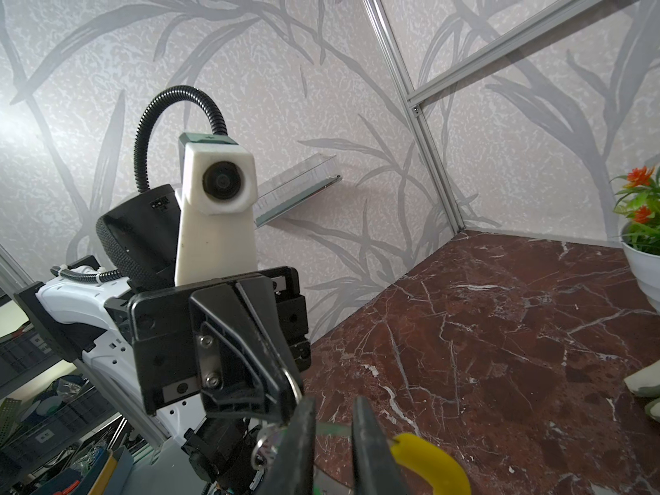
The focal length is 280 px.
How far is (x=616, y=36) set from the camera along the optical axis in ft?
1.336

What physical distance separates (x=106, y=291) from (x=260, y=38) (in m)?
0.647

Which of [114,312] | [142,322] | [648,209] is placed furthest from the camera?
[648,209]

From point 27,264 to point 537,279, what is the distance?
3.495 ft

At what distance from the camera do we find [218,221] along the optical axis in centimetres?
16.1

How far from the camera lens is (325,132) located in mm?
760

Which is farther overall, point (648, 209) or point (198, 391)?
point (648, 209)

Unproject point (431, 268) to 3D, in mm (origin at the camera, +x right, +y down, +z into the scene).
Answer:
(276, 54, 763)

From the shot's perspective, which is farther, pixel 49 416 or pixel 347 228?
pixel 49 416

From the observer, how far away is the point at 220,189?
0.151 metres

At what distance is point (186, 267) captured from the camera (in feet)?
0.530

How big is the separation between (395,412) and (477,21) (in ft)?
2.303

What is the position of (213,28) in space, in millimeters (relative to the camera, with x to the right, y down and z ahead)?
(-270, -477, 652)

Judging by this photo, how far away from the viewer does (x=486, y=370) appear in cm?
43.3

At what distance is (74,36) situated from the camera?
0.581m

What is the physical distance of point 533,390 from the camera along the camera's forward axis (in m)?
0.376

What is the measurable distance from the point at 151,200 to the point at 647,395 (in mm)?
522
